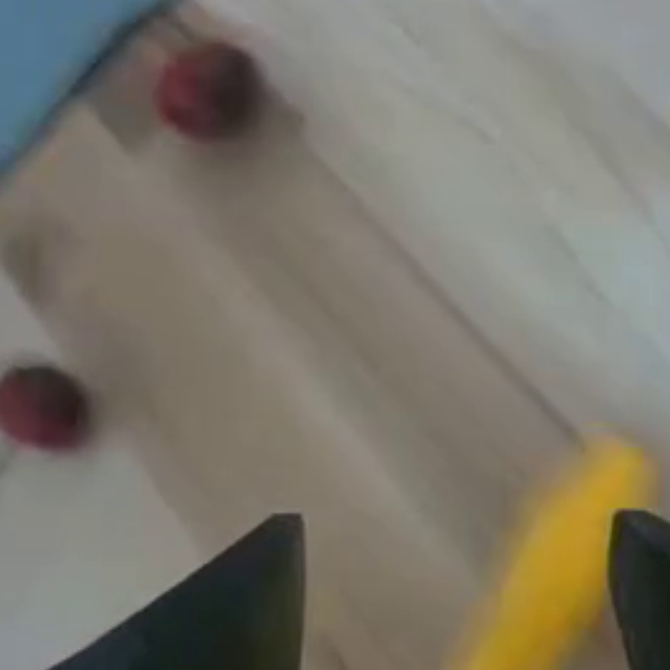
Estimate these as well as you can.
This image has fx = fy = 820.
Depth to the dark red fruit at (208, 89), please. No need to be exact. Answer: 7 inches
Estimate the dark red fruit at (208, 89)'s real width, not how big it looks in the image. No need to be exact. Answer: 1 inch
